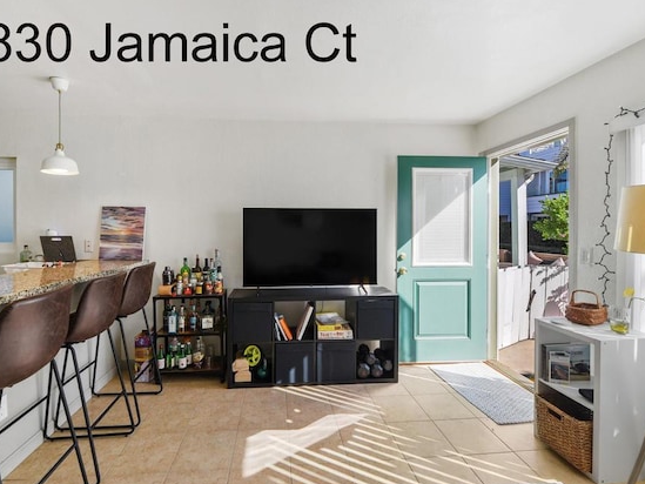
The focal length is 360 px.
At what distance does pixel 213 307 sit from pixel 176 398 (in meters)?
0.84

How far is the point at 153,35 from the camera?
1939mm

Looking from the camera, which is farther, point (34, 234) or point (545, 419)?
point (34, 234)

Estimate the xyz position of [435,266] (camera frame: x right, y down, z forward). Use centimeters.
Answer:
(105, 23, 344)

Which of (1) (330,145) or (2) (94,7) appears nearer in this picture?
(2) (94,7)

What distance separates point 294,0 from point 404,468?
2.41m

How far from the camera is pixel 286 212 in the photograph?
310 cm

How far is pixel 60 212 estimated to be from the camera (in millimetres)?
3131

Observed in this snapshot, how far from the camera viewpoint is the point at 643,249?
5.21ft

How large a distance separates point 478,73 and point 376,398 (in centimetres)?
242

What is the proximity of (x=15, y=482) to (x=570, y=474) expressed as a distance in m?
2.84

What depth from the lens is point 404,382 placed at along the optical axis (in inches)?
120

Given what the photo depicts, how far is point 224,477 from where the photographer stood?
1818 mm

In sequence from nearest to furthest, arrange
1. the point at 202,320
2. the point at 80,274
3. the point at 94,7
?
the point at 94,7, the point at 80,274, the point at 202,320

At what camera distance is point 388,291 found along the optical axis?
10.6 ft

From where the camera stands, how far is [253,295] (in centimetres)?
303

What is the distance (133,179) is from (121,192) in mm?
159

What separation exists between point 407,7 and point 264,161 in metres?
1.89

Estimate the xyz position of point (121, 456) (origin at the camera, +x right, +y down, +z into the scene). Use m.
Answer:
(-1.13, 1.21, 1.96)

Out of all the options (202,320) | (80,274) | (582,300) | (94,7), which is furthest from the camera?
(202,320)

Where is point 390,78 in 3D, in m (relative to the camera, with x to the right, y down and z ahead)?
(0.46, -1.13, 2.51)

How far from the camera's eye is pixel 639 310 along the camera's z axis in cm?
212
